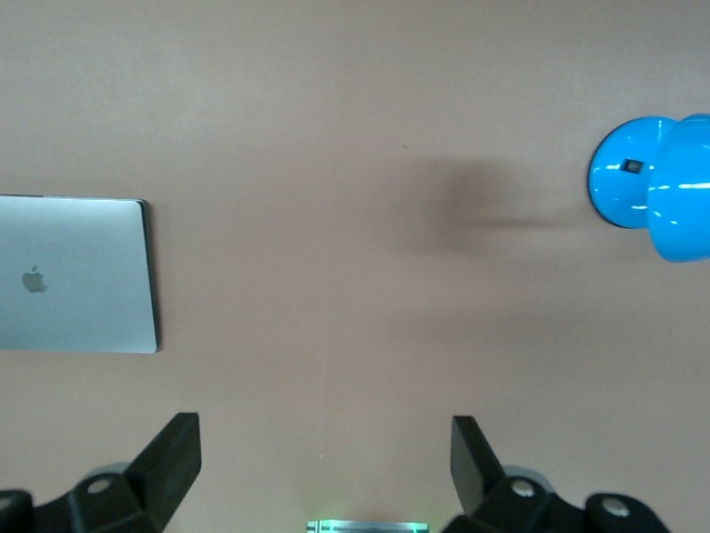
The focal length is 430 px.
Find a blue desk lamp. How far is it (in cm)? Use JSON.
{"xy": [661, 160], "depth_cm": 32.1}
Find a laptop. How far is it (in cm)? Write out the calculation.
Position in the image: (74, 254)
Edges: (79, 198), (79, 350)
Apparent size = 350 - 198 = 152 px
Actual size: about 20.9 cm
Distance from the camera = focal length * actual size / apparent size = 430 * 20.9 / 152 = 59.1 cm
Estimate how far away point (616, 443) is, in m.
0.655
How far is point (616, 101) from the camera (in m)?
0.528
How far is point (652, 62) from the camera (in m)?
0.518
